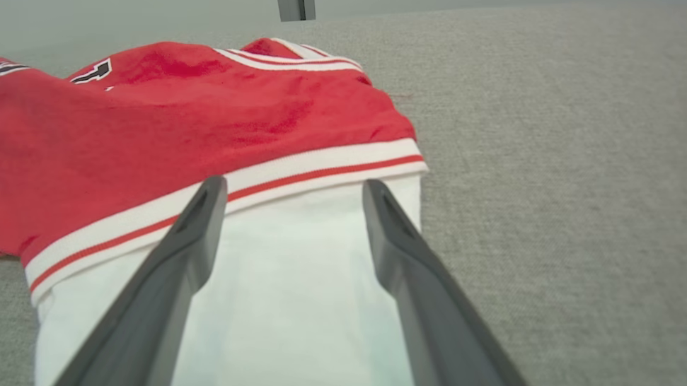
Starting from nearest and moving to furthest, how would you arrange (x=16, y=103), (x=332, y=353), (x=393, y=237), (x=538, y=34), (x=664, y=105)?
(x=393, y=237), (x=332, y=353), (x=16, y=103), (x=664, y=105), (x=538, y=34)

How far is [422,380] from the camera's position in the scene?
7.1 cm

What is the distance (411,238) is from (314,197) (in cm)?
5.7

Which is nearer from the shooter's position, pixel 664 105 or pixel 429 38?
pixel 664 105

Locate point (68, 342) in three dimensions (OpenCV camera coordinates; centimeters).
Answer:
(-8.4, 4.7, 9.8)

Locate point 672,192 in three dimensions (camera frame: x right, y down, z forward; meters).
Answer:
(0.134, 0.000, 0.154)

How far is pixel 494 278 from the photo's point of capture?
128 mm

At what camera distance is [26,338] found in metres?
0.112

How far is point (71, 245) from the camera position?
0.381 ft

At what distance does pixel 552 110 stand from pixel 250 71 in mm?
159

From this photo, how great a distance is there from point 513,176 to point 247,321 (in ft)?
0.407

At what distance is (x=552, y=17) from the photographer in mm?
283

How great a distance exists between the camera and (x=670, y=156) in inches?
6.58

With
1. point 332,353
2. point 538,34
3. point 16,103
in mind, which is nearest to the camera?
point 332,353

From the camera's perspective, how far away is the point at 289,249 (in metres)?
0.129

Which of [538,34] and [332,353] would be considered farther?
[538,34]

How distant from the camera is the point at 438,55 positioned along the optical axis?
0.777 feet

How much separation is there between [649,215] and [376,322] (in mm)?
116

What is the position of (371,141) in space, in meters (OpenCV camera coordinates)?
(0.012, -0.022, 0.150)

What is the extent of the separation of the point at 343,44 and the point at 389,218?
20.4cm

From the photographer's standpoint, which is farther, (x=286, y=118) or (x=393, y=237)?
(x=286, y=118)

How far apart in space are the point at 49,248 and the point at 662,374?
0.204m

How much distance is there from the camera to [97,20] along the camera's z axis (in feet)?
1.901
